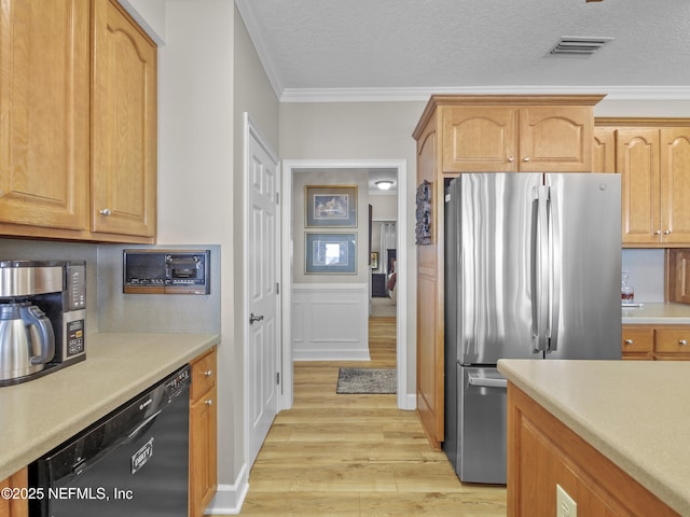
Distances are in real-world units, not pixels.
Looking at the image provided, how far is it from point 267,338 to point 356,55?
2.04 m

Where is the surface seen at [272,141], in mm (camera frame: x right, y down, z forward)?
(-541, -869, 2973)

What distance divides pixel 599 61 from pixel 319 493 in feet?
10.9

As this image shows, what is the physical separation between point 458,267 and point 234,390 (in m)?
1.36

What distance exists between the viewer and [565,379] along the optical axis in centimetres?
109

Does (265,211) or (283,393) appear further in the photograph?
(283,393)

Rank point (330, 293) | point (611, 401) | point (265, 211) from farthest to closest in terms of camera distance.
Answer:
point (330, 293) → point (265, 211) → point (611, 401)

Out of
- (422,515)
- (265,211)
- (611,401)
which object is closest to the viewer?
(611,401)

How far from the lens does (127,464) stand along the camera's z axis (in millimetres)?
1185

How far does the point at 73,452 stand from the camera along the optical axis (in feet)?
3.10

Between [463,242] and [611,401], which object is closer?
[611,401]

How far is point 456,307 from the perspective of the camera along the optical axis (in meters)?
2.29

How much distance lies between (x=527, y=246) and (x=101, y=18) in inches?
87.1

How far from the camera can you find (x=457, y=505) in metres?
2.04

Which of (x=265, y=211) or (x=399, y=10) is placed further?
(x=265, y=211)

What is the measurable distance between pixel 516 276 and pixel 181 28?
2.16 meters

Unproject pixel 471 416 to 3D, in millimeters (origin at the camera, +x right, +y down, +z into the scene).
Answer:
(701, 874, 2213)

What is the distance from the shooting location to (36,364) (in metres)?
1.21

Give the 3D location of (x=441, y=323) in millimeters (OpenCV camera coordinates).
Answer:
(604, 409, 2506)

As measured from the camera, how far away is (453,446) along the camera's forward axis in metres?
2.36

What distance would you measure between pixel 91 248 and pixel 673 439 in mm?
2239

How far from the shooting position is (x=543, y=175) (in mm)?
2221

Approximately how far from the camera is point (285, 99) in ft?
10.9
